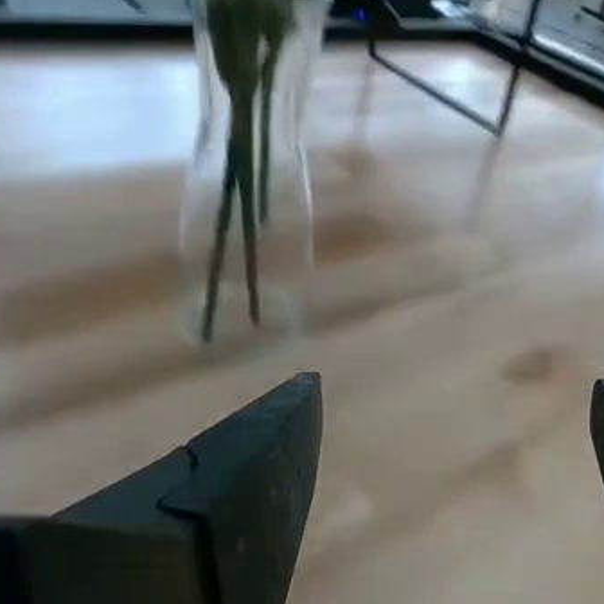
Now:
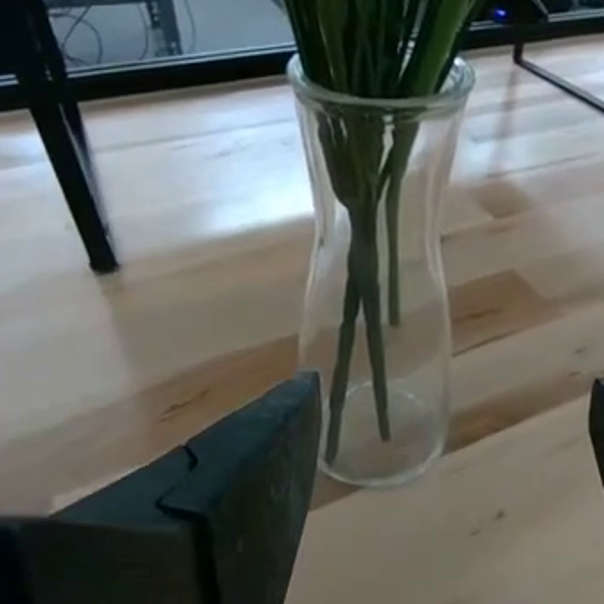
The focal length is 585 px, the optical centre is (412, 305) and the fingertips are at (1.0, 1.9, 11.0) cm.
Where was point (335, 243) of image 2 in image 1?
[212, 124]
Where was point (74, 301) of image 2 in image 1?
out of view
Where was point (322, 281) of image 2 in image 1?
[202, 168]
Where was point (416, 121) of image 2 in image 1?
[290, 2]
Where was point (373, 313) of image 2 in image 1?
[247, 203]
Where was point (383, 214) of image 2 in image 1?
[259, 105]
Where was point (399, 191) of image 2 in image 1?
[274, 84]
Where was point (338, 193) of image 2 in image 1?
[221, 75]
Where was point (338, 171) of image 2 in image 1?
[222, 53]
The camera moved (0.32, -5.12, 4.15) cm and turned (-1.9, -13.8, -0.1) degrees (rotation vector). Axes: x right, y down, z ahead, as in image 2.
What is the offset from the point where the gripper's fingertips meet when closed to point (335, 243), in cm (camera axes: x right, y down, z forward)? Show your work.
Match in image 1: (212, 124)
Lens distortion: small
Without the rotation = (212, 124) rotated by (1.9, 13.8, 0.1) degrees = (359, 112)
Shift in y = 112 − 243 = -131 px
Pixels from centre = 112 − 305 = -193 px
Depth = (focal length × move down − pixels from centre × move ahead) ÷ shift = (585 × (-5.12) − (-193) × 4.15) ÷ (-131) = (-2995.2 − (-800.95)) ÷ (-131) = -2194.25 ÷ (-131) = 16.8 cm
Right of the camera = (x − centre x) × depth ÷ focal length = (335 − 412) × 16.8 ÷ 585 = -2.2 cm
Down from the camera = (y − centre y) × depth ÷ focal length = (243 − 305) × 16.8 ÷ 585 = -1.8 cm
Offset = (right, down, depth) − fingertips = (-2.2, -1.8, 16.8) − (1.0, 1.9, 11.0) = (-3.2, -3.7, 5.8) cm
Would the fingertips close on that exact spot? no
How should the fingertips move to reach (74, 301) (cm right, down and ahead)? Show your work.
Match in image 1: out of view, so can't triangulate
Depth ≈ 28.4 cm
Right of the camera ≈ -16.6 cm
Down from the camera ≈ -0.2 cm
Offset = (right, down, depth) − fingertips = (-16.6, -0.2, 28.4) − (1.0, 1.9, 11.0) = (-17.6, -2.1, 17.4) cm
Would the fingertips close on that exact spot? no
